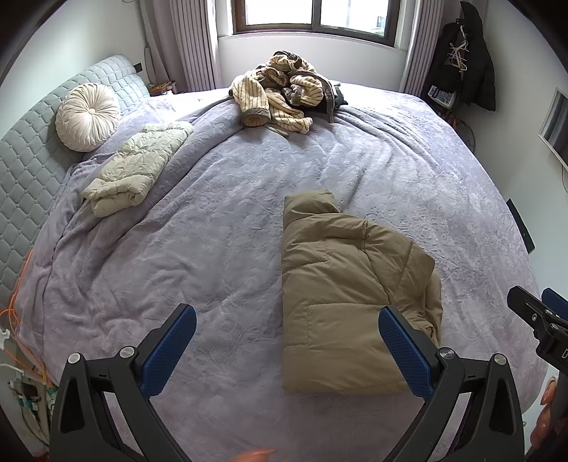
Weighing the tan puffer jacket at pixel (341, 283) against the lavender bed cover at pixel (213, 221) for camera distance, the nearer is the tan puffer jacket.
Judging by eye, the spot at (214, 71) is 51.6 inches from the camera.
From where the picture was taken, the cream folded jacket at pixel (135, 167) is about 19.9 inches away.
In camera coordinates, the spot at (164, 79) has a depth of 53.2 inches.
From where the picture was taken, the spot at (234, 194) is about 22.9 inches away.
From the lens, the spot at (266, 216) is about 21.1 inches away.
Of the spot at (205, 121) and the spot at (323, 398), the camera is farther from the spot at (205, 121).
The estimated depth of the spot at (244, 125) from the camera is 30.7 inches.
